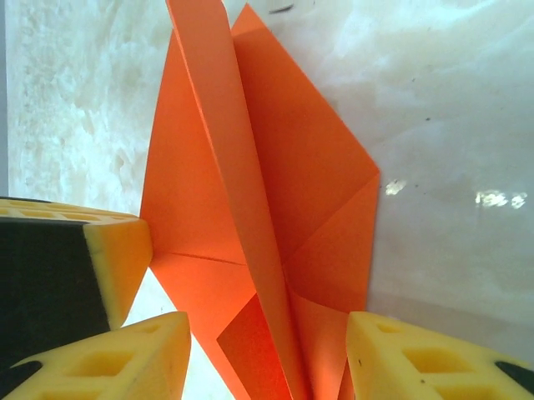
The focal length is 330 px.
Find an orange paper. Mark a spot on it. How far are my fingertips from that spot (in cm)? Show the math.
Where the fingertips would meet: at (269, 327), depth ≈ 9.3 cm
Orange paper: at (264, 192), depth ≈ 11.7 cm
Forward = object depth - fingertip depth = 11.7 - 9.3 = 2.4 cm
Right of the fingertips ≈ -0.2 cm
Down from the fingertips ≈ -3.9 cm
Straight-line distance = √(forward² + right² + down²) = √(2.4² + (-0.2)² + (-3.9)²) = 4.6 cm
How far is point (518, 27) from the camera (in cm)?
7.8
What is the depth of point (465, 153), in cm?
8.6
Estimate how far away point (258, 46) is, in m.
0.12
